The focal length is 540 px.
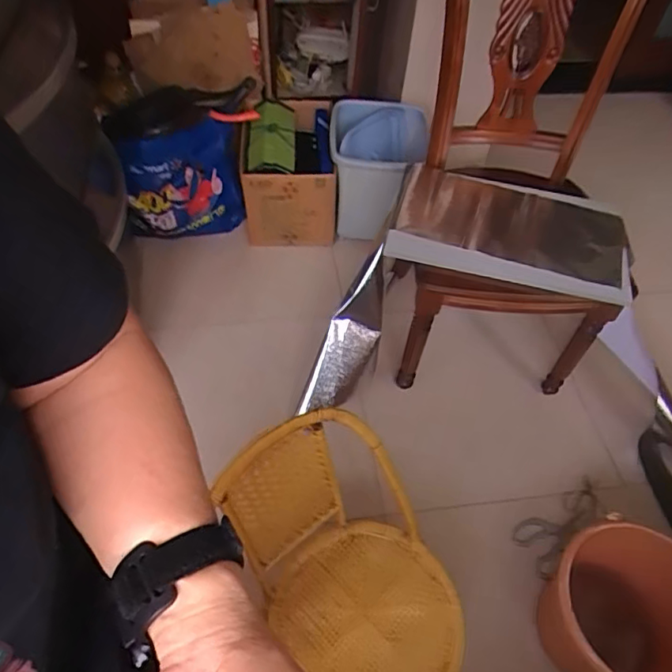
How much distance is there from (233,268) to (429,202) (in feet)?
2.27

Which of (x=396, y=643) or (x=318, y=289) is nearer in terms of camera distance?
(x=396, y=643)

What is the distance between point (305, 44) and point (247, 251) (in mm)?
782

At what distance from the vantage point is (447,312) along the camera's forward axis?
1.43 m

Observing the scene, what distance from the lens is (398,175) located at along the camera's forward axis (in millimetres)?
1489

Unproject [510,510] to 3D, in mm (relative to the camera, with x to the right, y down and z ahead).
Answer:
(401, 401, 1247)

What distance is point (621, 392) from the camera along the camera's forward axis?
139.6 cm

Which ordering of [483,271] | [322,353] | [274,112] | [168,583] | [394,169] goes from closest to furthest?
[168,583]
[483,271]
[322,353]
[394,169]
[274,112]

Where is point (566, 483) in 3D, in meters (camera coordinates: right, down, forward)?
(0.556, 0.356, 1.307)

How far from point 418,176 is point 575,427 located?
761 mm

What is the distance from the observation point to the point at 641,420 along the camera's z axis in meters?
1.39

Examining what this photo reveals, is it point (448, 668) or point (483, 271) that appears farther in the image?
point (483, 271)

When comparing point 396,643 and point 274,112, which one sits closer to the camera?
point 396,643

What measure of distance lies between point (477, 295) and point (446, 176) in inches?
13.25

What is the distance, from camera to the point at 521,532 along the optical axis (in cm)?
122.0

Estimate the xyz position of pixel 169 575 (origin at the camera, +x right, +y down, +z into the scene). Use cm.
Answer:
(-8.0, 11.5, 26.2)

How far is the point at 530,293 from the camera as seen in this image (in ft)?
3.71

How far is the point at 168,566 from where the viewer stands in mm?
264

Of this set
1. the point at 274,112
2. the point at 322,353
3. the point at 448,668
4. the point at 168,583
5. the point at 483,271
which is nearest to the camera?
the point at 168,583

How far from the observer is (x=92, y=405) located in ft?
0.98

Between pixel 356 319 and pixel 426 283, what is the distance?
0.23 m

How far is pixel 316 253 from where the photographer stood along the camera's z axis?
5.476ft

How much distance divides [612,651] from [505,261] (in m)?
0.81
